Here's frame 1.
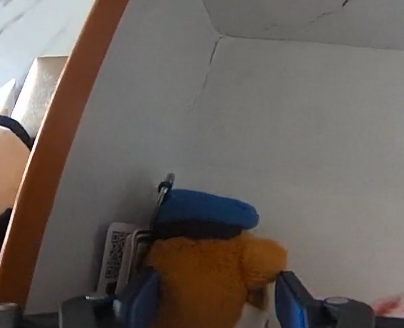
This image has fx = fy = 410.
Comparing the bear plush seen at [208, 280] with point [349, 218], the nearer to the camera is the bear plush seen at [208, 280].
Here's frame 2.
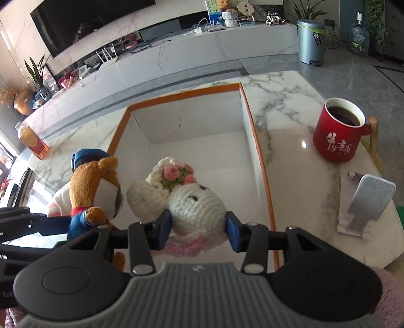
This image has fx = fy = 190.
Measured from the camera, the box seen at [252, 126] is 22.6 cm away.
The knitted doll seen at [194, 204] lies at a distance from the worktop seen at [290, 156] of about 26.3 cm.
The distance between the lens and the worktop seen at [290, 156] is 31.7 cm.
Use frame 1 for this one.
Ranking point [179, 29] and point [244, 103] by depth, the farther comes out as point [244, 103].
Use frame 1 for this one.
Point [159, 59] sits 18.7 cm from the camera.
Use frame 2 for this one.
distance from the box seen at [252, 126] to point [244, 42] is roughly 157.3 cm
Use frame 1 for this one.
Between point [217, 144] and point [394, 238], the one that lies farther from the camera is point [217, 144].
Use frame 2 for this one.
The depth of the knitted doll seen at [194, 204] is 12.3 cm.
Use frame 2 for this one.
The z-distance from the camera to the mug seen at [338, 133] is 23.5 cm.
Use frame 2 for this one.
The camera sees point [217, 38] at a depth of 131.4 cm.
